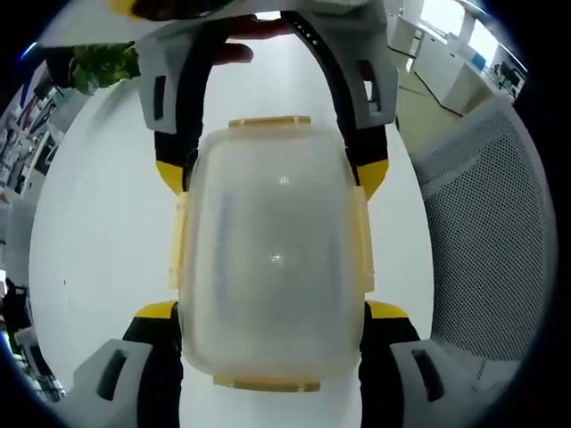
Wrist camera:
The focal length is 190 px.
what depth is pixel (403, 97) at
(in inches) Answer in a sentence.
Along the camera's viewing axis, pixel (403, 97) is 53.9 inches out.

what depth is pixel (393, 151) at
(in inches) Answer in a sentence.
Along the camera's viewing axis, pixel (393, 151) is 8.0 inches out.

what depth is pixel (361, 184) at
(in inches) Answer in a sentence.
Along the camera's viewing axis, pixel (361, 184) is 4.1 inches out.

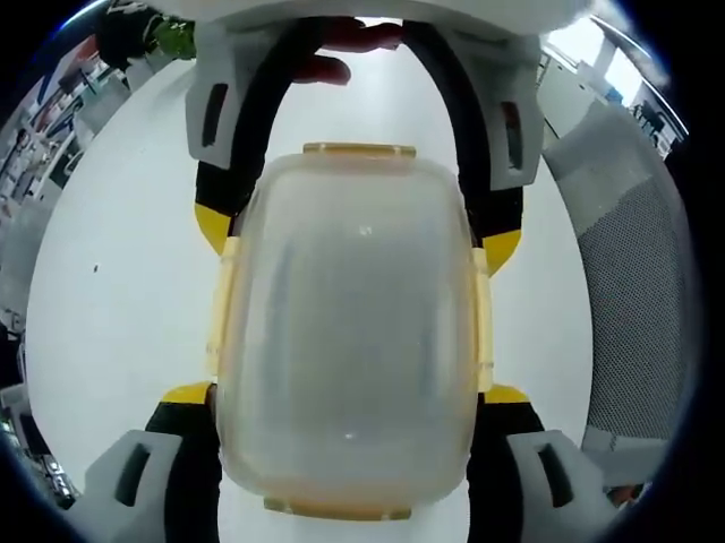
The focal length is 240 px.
what depth is pixel (522, 223) at
(in inches) Answer in a sentence.
Along the camera's viewing axis, pixel (522, 223) is 7.3 inches out.

what depth is pixel (420, 112) at
(in inches) Answer in a sentence.
Along the camera's viewing axis, pixel (420, 112) is 9.4 inches out.

what depth is pixel (297, 103) at
(in inches) Answer in a sentence.
Along the camera's viewing axis, pixel (297, 103) is 9.6 inches out.

